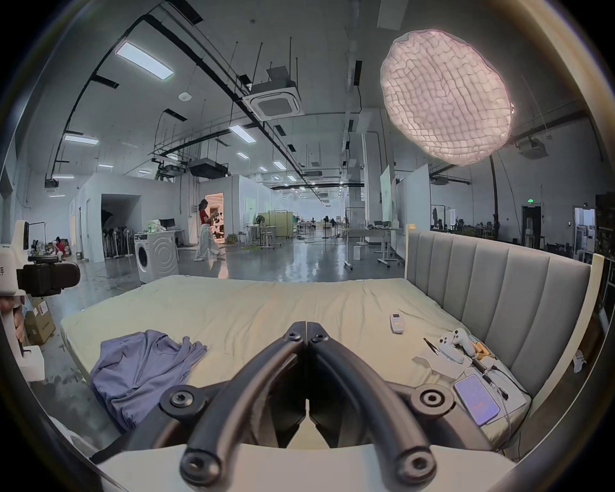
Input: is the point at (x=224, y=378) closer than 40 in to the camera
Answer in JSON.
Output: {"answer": true}
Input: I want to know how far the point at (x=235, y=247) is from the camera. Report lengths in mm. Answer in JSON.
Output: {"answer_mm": 6161}
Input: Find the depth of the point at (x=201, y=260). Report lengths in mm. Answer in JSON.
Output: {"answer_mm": 4315}
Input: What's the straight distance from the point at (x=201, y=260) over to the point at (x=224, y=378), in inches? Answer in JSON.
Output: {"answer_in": 185.5}
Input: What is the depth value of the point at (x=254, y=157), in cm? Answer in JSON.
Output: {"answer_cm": 707.2}
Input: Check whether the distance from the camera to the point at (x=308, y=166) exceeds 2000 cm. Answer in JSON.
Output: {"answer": false}
